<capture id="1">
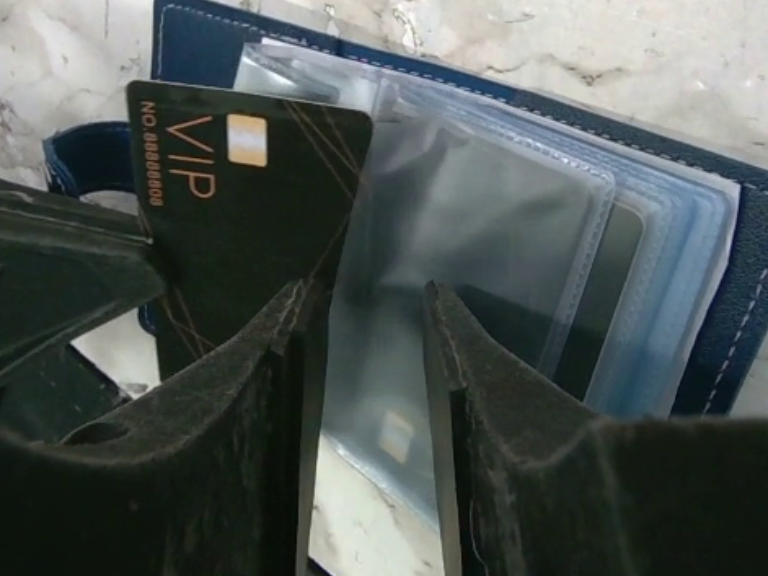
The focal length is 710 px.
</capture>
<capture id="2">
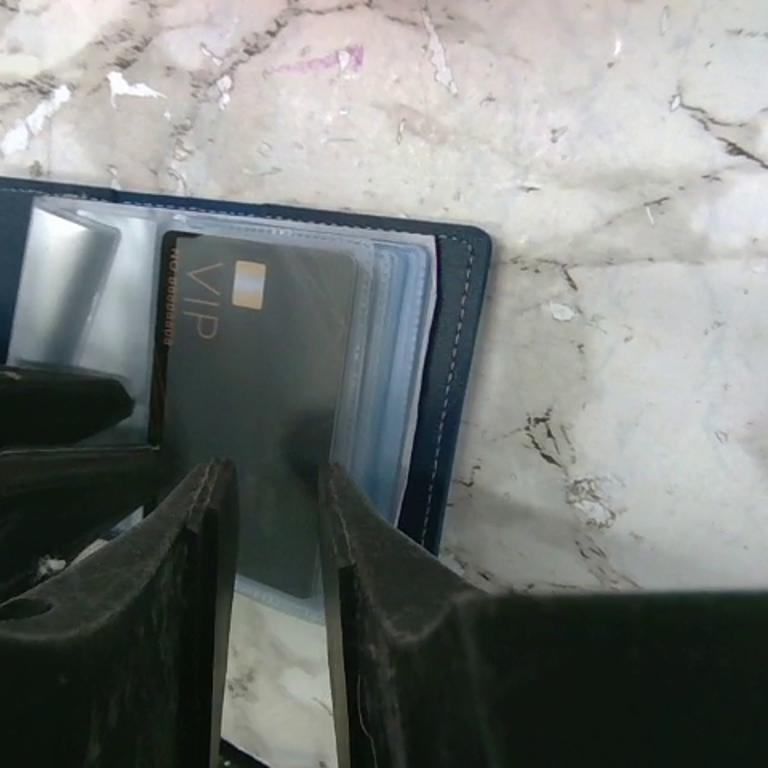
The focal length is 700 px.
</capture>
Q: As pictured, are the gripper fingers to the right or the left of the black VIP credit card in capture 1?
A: right
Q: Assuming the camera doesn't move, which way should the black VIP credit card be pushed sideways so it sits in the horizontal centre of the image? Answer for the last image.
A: right
